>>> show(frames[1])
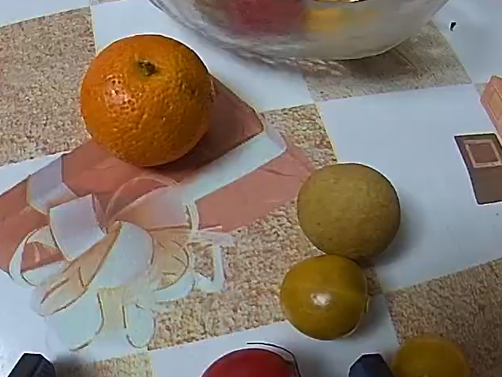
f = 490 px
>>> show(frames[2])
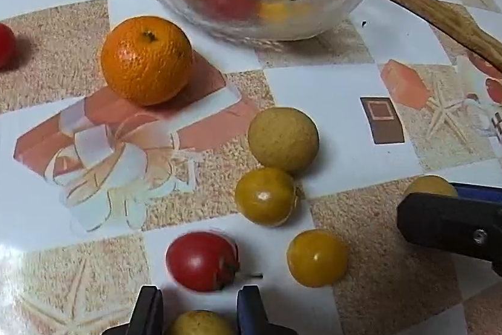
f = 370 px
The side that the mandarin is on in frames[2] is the left.
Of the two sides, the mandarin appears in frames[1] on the left.
